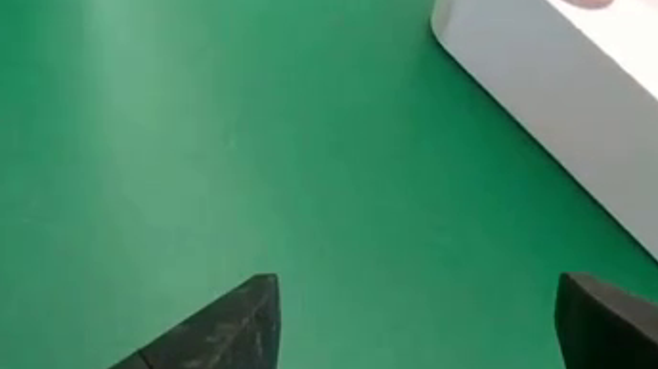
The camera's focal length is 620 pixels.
Question: What's nearer the camera in this picture, the spot at (207, 73) or the spot at (360, 343)? Return JSON.
Answer: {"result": "spot at (360, 343)"}

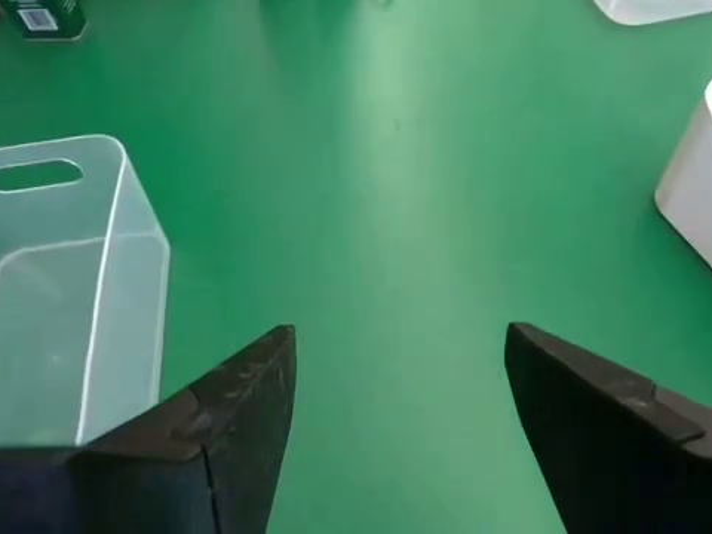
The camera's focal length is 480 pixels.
Question: What's nearer the camera in this picture, the spot at (469, 321) or the spot at (408, 106)? Return JSON.
Answer: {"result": "spot at (469, 321)"}

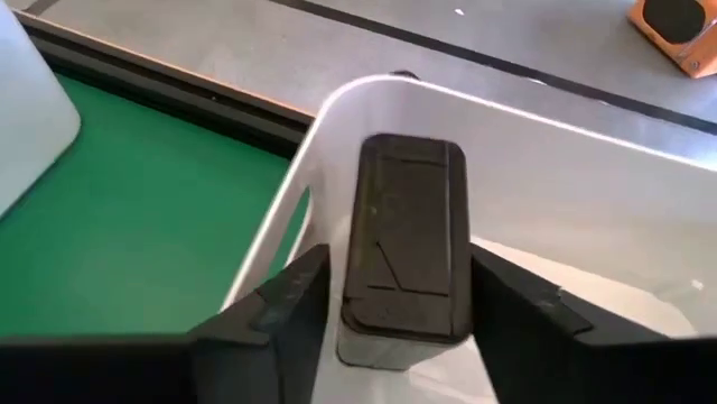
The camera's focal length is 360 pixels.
Question: What's nearer the camera in this picture, the spot at (360, 29) or the spot at (382, 265)? Return JSON.
Answer: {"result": "spot at (382, 265)"}

